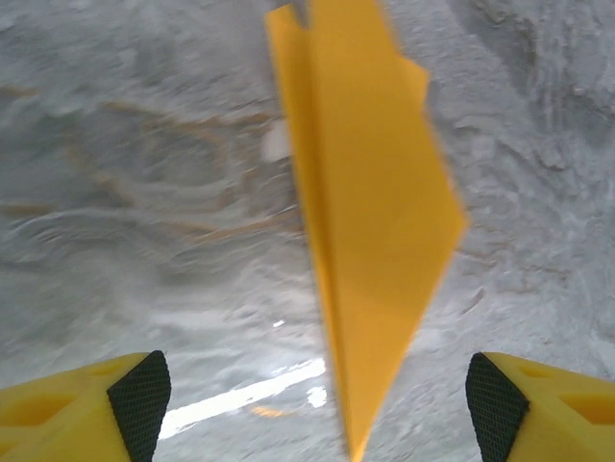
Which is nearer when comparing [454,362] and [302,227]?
[302,227]

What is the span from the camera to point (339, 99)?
170 mm

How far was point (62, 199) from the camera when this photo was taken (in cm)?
12.0

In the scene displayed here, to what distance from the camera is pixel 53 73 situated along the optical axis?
11.8cm

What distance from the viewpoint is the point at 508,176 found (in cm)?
23.9

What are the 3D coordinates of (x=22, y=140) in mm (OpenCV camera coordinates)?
(-89, -28, 114)

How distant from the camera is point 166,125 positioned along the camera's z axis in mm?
135

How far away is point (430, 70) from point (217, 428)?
0.657ft

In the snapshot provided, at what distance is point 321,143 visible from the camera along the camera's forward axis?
0.17 meters

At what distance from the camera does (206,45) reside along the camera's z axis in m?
0.14

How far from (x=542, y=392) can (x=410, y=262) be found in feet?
0.40

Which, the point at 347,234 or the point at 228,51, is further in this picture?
the point at 347,234

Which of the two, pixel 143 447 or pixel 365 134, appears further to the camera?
pixel 365 134

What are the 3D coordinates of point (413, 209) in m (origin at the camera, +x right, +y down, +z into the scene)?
(0.051, -0.011, 0.191)

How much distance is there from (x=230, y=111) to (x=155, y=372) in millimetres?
99

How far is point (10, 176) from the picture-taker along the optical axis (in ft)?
0.37

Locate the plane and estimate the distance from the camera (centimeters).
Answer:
(370, 212), 17.8 centimeters

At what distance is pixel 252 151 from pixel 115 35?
60 mm
